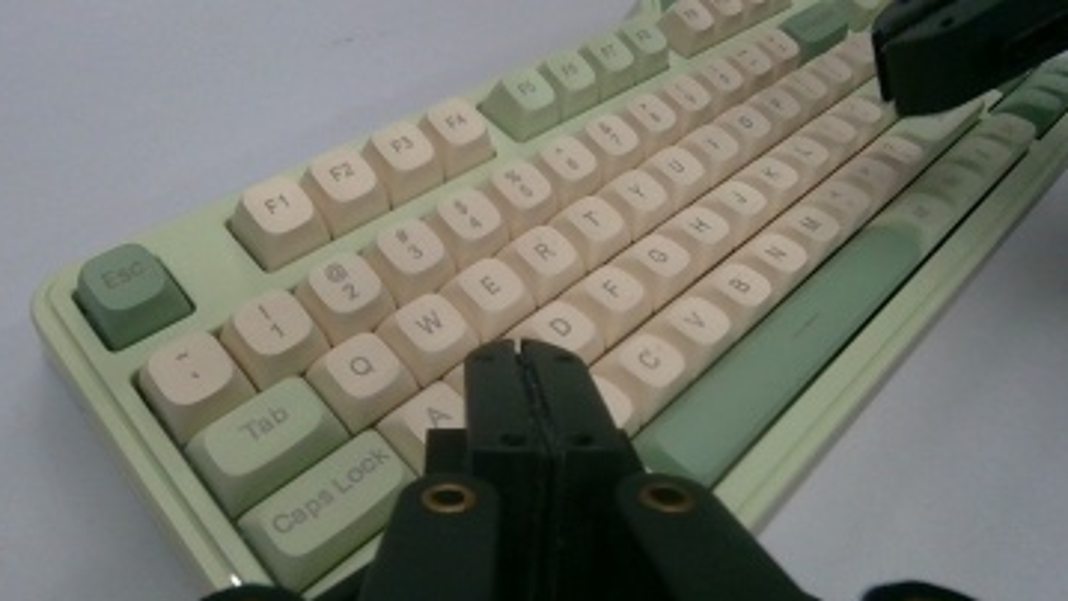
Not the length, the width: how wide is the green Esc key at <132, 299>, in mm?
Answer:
Looks like 19 mm.
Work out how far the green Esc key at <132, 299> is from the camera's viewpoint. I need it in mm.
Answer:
I'd estimate 134 mm.
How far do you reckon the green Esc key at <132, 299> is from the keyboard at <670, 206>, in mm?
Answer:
They're about 140 mm apart.
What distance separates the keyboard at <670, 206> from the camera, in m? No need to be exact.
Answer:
About 0.18 m from the camera.
